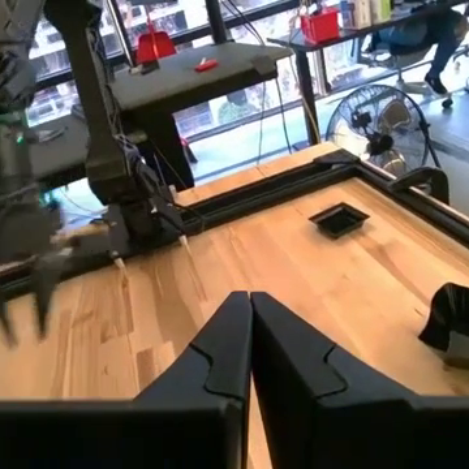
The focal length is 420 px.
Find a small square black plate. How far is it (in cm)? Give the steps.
Pixel: (340, 219)
Opposite edges: (320, 229), (358, 210)
Size in pixels = sqrt((358 - 320)**2 + (229 - 210)**2) = 42 px
True size ~ 6.4 cm
Depth = focal length * true size / size in pixels = 420 * 6.4 / 42 = 64.0 cm
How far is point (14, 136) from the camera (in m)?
0.396
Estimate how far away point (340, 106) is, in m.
2.152
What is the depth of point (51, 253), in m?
0.401
